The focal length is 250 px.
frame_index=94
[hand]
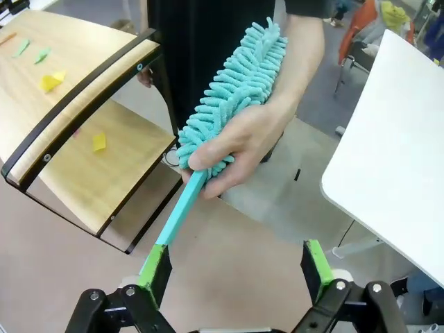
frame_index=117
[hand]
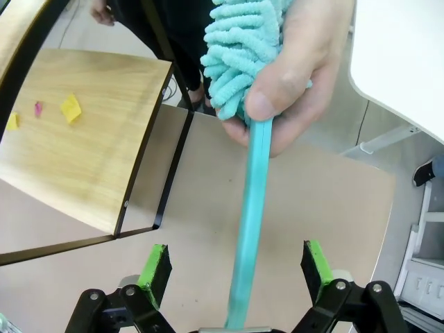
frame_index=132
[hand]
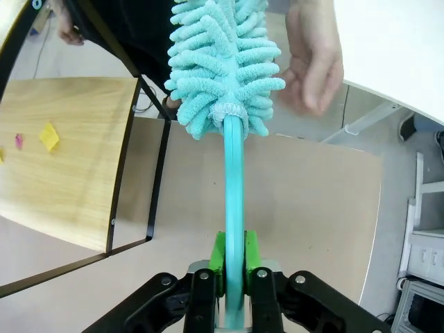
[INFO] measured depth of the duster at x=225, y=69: 12.6 cm
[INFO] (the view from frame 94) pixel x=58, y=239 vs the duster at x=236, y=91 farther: Pixel x=58, y=239
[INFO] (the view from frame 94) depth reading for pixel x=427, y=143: 65.3 cm
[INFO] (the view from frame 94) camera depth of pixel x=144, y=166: 37.9 cm
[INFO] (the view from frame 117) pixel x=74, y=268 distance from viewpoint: 39.3 cm
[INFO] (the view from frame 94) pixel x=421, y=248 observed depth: 49.7 cm
